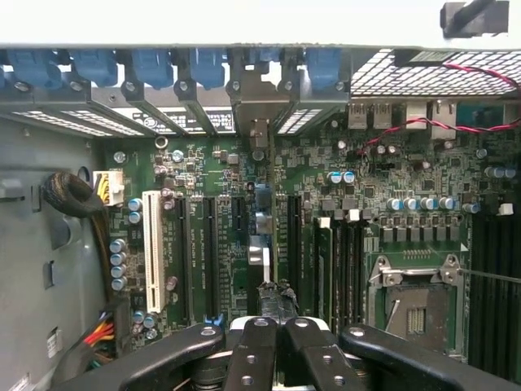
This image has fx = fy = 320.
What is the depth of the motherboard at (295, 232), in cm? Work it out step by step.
True size ~ 27.4 cm
Endpoints: (111, 225), (472, 239)
Size in the image = sqrt((472 - 111)**2 + (239 - 225)**2) = 361 px
Depth = focal length * true size / size in the image = 320 * 27.4 / 361 = 24.3 cm
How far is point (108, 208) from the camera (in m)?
0.23
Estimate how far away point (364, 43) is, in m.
0.09
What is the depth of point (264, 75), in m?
0.12
